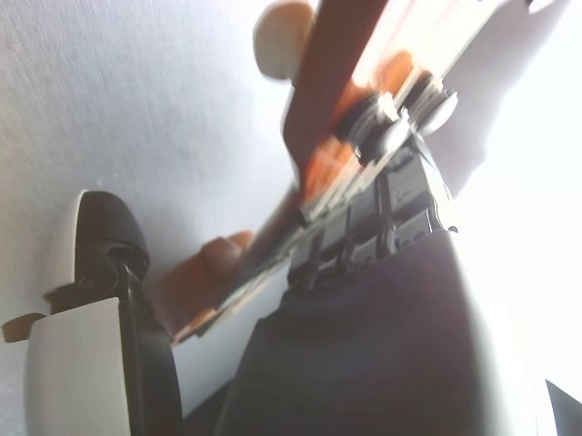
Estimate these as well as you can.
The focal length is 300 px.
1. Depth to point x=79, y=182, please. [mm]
148 mm or so.
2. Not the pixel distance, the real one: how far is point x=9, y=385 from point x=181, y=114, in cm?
Best guess: 21.6 cm.
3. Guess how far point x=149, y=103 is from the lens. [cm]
The camera is 15.1 cm from point x=149, y=103.
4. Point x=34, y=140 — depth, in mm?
Depth: 122 mm.
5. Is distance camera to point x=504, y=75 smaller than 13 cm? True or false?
False
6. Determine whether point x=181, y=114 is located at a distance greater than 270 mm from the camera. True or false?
False
